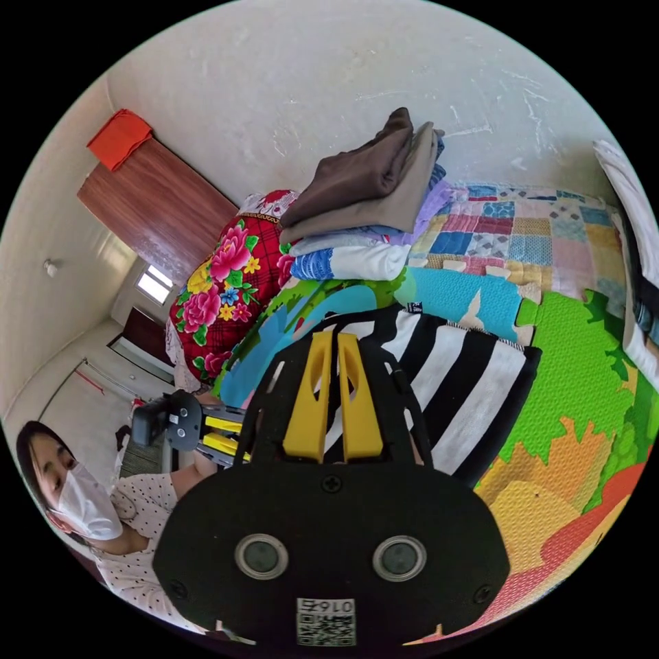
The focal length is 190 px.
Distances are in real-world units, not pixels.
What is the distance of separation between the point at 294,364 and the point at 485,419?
18.8cm

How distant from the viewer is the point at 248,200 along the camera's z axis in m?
0.871

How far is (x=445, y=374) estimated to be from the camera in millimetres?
199

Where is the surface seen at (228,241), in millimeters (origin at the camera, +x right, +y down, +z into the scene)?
(-492, -451, 780)

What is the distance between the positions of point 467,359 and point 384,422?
17.9cm

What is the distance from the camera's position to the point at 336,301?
1.520 feet

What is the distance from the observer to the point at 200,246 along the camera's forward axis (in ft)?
3.696

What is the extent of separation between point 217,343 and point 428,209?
790 mm

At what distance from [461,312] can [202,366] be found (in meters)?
0.830

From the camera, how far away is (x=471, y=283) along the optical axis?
0.253 meters

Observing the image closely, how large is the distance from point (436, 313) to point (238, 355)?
65.3cm

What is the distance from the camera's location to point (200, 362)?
65.8 centimetres

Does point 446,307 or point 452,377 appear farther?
point 446,307

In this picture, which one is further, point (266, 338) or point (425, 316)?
point (266, 338)

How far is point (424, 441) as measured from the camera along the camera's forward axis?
0.199 feet

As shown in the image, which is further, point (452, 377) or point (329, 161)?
point (329, 161)

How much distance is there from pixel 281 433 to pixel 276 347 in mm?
479

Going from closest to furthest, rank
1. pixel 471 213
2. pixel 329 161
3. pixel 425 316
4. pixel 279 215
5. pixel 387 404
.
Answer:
pixel 387 404, pixel 425 316, pixel 471 213, pixel 329 161, pixel 279 215

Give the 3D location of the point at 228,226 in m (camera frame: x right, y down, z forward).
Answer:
(-0.536, -0.566, 0.826)

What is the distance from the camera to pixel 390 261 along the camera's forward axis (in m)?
0.341

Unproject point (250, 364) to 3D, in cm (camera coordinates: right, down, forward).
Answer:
(-25.2, 8.9, 57.0)

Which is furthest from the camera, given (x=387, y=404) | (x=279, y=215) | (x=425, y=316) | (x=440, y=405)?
(x=279, y=215)

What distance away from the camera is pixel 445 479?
0.043 meters
